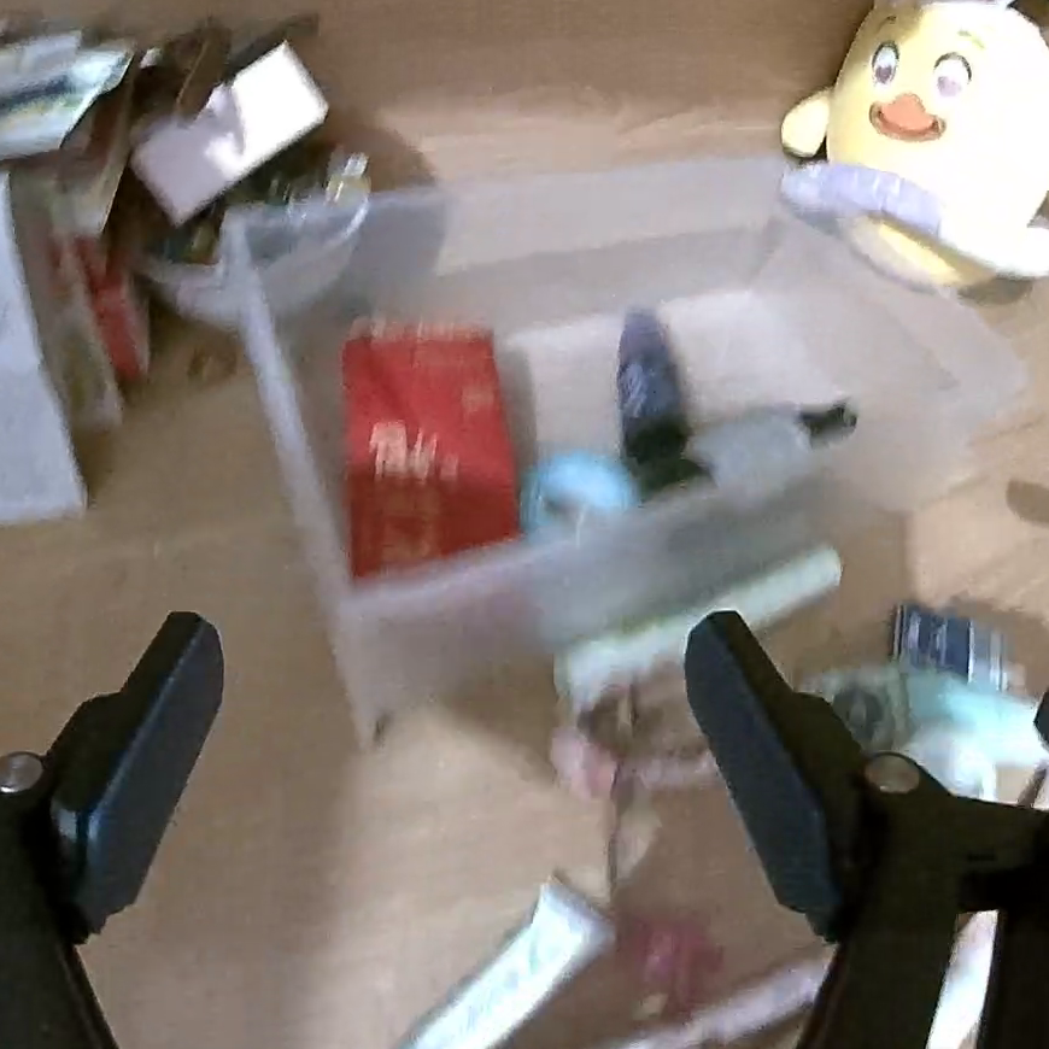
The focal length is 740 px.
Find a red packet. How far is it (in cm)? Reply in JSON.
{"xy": [432, 463], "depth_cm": 25.3}
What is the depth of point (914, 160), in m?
0.318
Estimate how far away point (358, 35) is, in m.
0.316
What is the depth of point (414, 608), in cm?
15.0
